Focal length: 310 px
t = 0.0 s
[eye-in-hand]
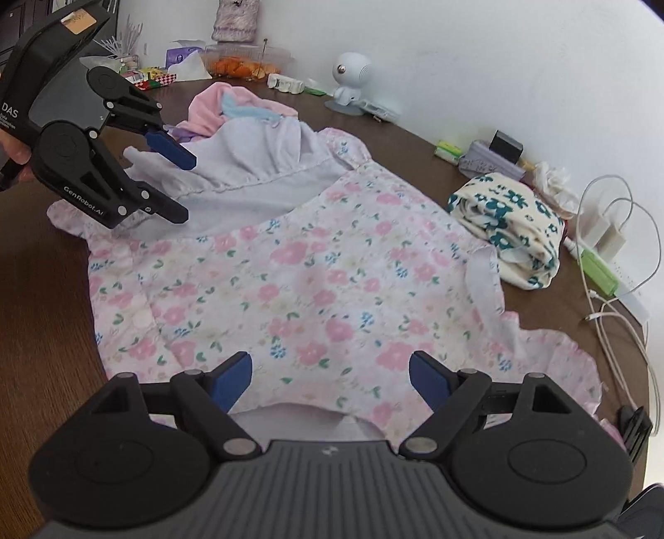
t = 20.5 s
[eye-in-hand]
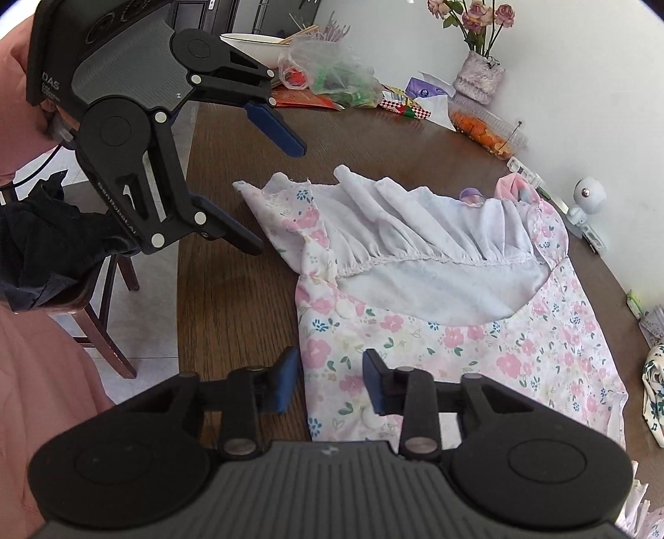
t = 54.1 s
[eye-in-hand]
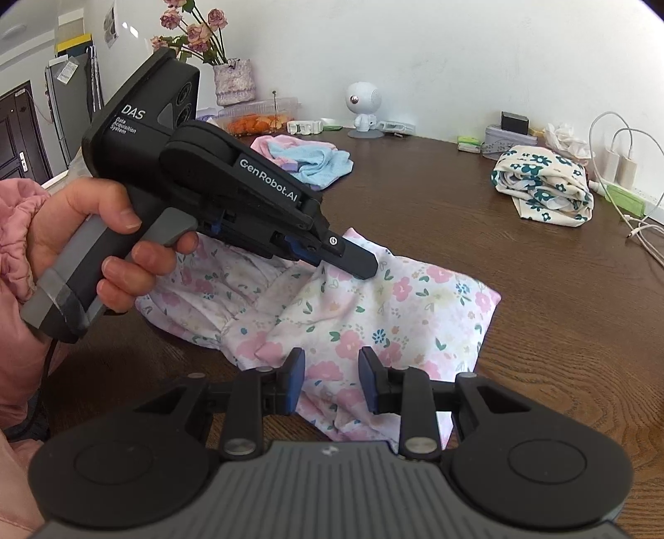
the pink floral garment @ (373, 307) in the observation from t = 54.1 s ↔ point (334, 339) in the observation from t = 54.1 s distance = 4 centimetres
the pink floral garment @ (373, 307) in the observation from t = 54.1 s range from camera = 18 centimetres
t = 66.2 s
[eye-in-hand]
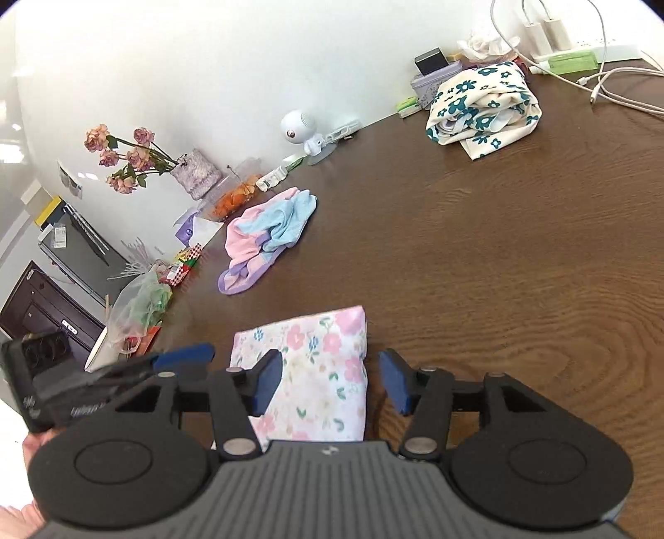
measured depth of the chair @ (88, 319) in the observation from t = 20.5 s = 51 centimetres
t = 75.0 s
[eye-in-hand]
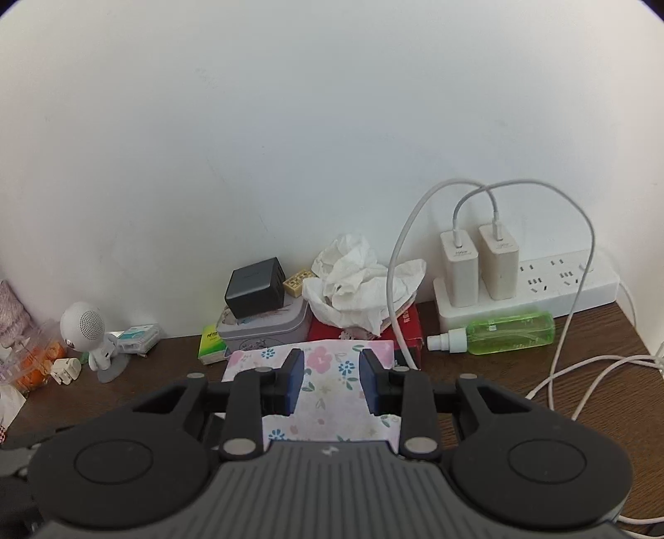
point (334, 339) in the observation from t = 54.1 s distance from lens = 15 centimetres
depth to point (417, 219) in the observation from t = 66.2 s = 30 centimetres
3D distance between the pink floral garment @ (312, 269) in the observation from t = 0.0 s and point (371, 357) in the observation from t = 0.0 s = 8 centimetres
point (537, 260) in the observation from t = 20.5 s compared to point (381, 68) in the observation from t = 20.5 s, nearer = point (537, 260) in the observation from t = 20.5 s
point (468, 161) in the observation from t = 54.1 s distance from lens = 50 centimetres
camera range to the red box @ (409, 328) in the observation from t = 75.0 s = 28 centimetres
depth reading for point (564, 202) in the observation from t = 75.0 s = 25 centimetres
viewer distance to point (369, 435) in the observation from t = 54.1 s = 13 centimetres
